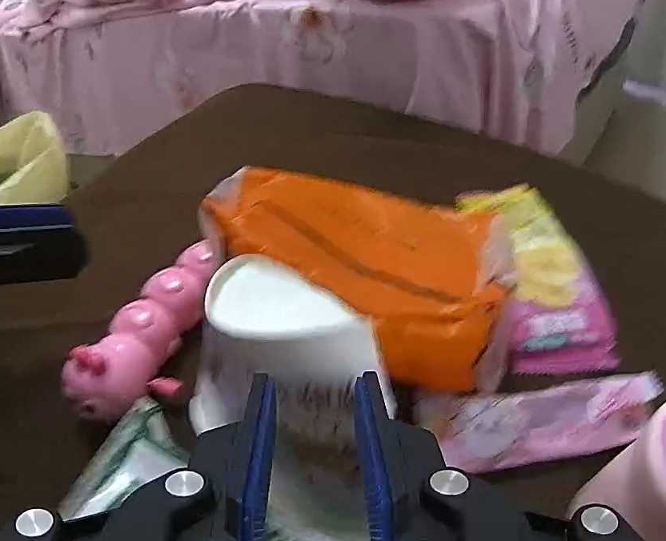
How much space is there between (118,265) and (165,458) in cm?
15.5

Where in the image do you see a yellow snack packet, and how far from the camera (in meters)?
[543,256], 0.256 meters

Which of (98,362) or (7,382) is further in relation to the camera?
(7,382)

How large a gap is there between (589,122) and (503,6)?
766mm

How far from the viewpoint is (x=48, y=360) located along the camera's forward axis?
226 millimetres

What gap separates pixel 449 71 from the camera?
0.449 m

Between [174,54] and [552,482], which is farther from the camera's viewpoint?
[174,54]

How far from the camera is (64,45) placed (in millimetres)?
903

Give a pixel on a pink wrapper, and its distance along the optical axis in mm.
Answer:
(537,418), 187 mm

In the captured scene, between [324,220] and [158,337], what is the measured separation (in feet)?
0.303

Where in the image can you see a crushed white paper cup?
(279, 320)

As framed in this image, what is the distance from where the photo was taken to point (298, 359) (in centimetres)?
13.5

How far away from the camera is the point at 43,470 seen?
0.588ft

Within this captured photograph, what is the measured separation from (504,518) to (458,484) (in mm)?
11

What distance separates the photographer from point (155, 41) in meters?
0.689

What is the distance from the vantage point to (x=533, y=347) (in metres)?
0.223

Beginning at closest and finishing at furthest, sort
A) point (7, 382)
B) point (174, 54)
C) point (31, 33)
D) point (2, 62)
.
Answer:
point (7, 382)
point (174, 54)
point (31, 33)
point (2, 62)

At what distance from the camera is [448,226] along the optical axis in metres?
0.237

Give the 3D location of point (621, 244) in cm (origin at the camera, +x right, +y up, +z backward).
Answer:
(19.3, 1.7, -29.1)

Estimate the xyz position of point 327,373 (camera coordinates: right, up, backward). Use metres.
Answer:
(-0.001, -0.028, -0.135)
